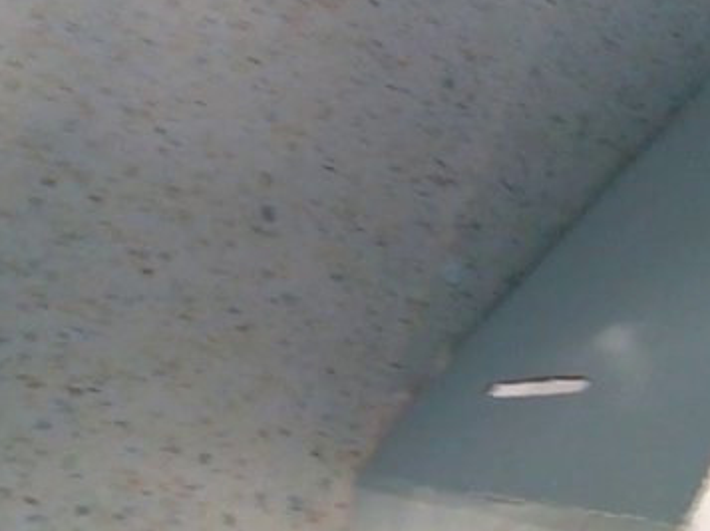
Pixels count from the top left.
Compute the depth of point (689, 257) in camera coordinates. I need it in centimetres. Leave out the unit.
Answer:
17.5
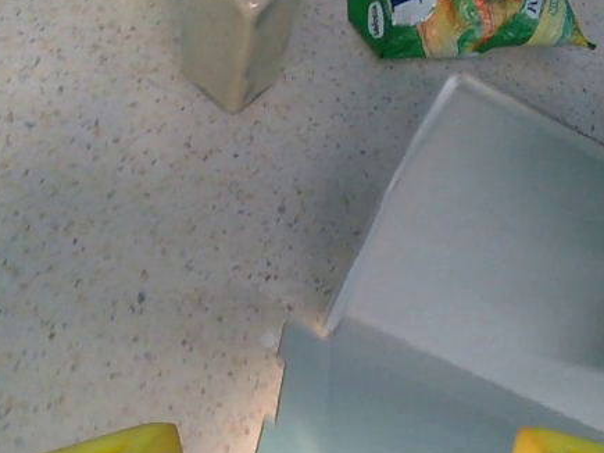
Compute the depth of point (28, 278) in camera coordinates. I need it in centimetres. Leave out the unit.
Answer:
25.3
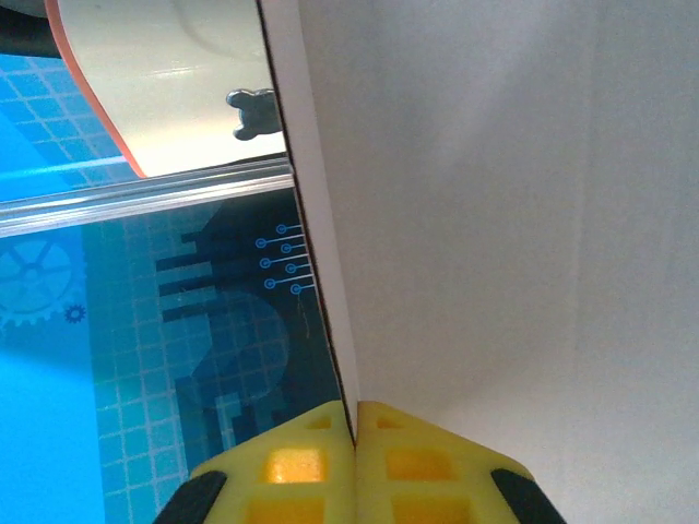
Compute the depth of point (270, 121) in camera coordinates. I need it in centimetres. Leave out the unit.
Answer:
25.6
